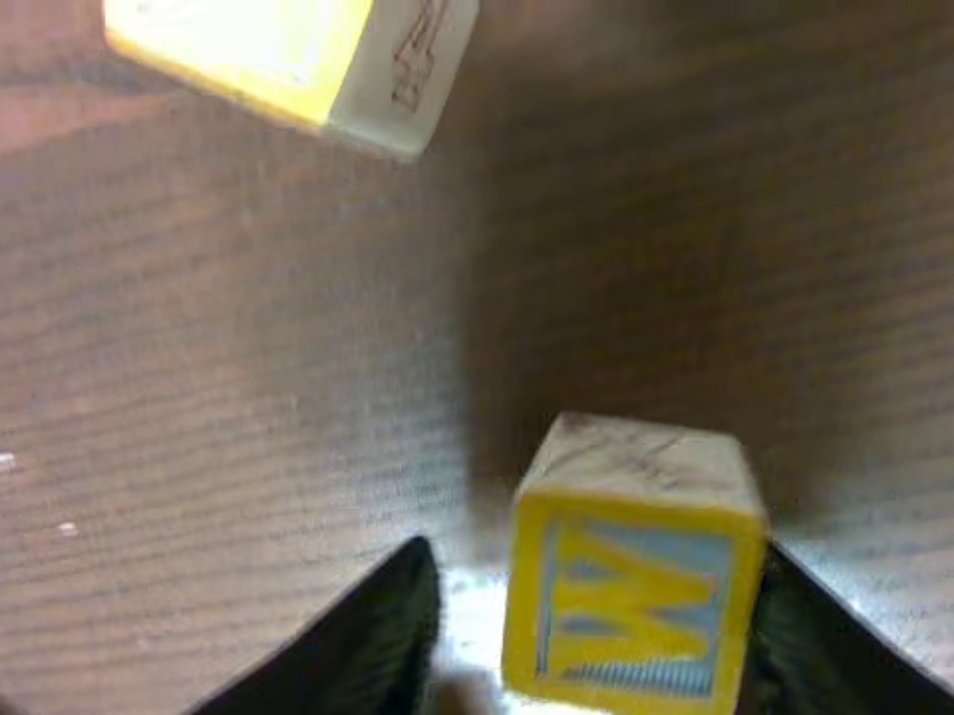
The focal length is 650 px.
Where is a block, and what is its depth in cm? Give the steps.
Location: (642, 519)
Opposite edges: (514, 551), (756, 585)
Size in pixels = √((756 − 514)² + (585 − 551)²) = 244 px
Real size ≈ 3.0 cm
Distance = focal length × real size / size in pixels = 650 × 3.0 / 244 = 8.0 cm
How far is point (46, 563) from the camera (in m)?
0.13
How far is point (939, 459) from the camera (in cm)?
10.1
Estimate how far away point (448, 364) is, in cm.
10.9
